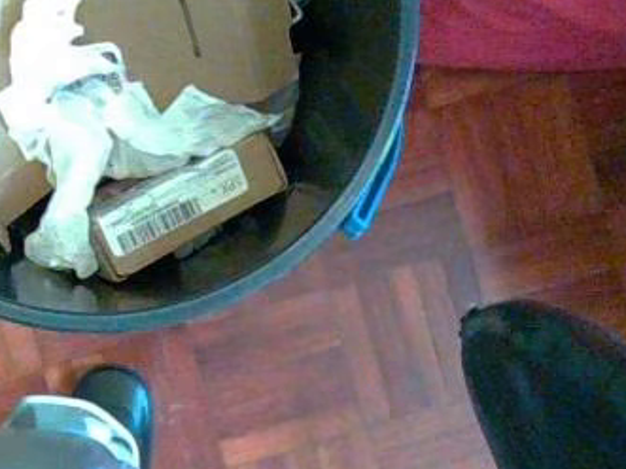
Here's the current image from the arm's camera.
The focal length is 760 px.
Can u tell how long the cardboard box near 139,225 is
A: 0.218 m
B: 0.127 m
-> B
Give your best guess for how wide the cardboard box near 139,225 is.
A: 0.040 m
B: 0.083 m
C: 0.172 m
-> A
